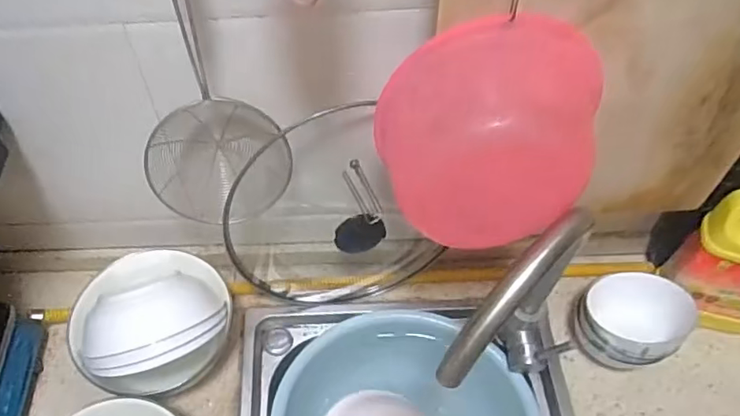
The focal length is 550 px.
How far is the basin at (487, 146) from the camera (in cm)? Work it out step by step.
Endpoints: (487, 16), (487, 249)
Physical span ≈ 18.9 cm
Span in pixels = 249 - 16 = 233 px
Distance = focal length × physical span / span in pixels = 550 × 18.9 / 233 = 44.6 cm
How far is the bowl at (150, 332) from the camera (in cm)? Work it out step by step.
Endpoints: (67, 325), (231, 325)
Physical span ≈ 21.3 cm
Span in pixels = 231 - 67 = 164 px
Distance = focal length × physical span / span in pixels = 550 × 21.3 / 164 = 71.4 cm
